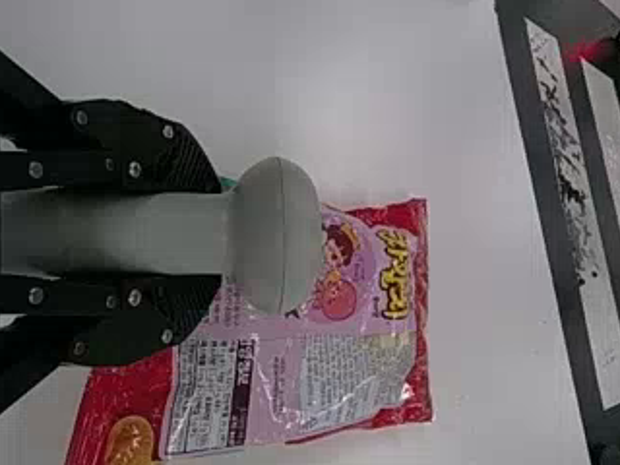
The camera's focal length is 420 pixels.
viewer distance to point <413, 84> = 45cm
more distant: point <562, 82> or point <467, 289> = Point <562, 82>
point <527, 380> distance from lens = 44cm
